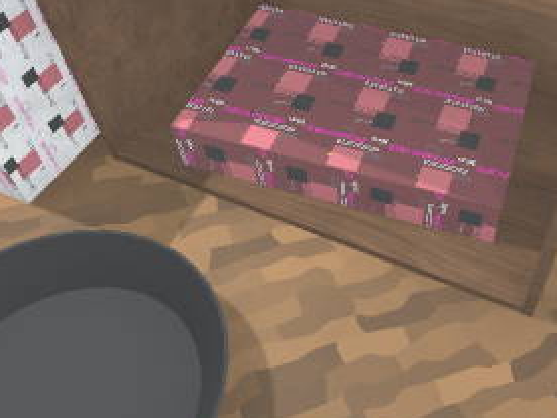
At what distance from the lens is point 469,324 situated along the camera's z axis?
18.95 inches

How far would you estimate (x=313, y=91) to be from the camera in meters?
0.572

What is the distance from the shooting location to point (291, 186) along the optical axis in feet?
1.849

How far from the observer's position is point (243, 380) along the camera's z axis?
485 millimetres

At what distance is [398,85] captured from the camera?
56.4cm

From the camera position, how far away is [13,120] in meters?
0.561

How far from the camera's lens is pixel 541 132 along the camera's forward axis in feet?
1.889

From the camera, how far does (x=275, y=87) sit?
580 millimetres

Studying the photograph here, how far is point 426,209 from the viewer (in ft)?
1.671

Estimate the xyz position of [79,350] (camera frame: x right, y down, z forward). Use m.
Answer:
(-0.139, 0.102, 0.515)
